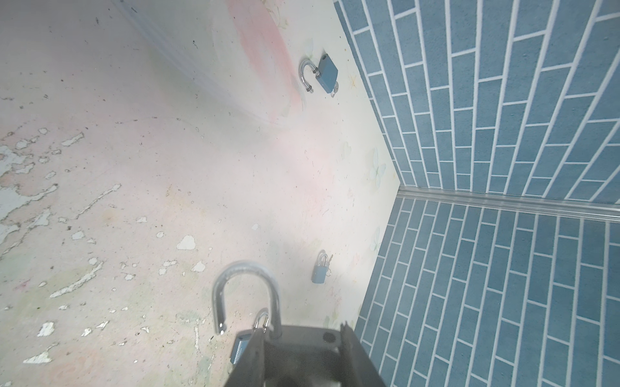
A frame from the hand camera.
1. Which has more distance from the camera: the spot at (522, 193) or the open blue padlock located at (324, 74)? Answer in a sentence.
Depth comparison of the open blue padlock located at (324, 74) and the spot at (522, 193): the farther is the spot at (522, 193).
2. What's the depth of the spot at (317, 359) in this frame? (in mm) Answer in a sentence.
From the viewpoint of this photo, the spot at (317, 359) is 81 mm away.
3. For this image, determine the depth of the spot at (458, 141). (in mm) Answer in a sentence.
The distance between the lens and the spot at (458, 141) is 558 mm.
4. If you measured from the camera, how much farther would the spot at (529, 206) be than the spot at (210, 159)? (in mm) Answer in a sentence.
The spot at (529, 206) is more remote from the camera than the spot at (210, 159) by 356 mm.
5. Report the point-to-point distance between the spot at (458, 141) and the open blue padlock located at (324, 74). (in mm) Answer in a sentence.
Measured in 3D, the distance from the spot at (458, 141) to the open blue padlock located at (324, 74) is 405 mm.
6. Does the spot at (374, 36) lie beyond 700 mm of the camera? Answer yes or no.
no
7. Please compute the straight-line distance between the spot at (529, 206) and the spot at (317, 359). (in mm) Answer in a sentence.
The straight-line distance between the spot at (529, 206) and the spot at (317, 359) is 854 mm.
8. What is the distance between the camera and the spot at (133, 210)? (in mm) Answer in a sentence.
The distance between the lens and the spot at (133, 210) is 221 mm.
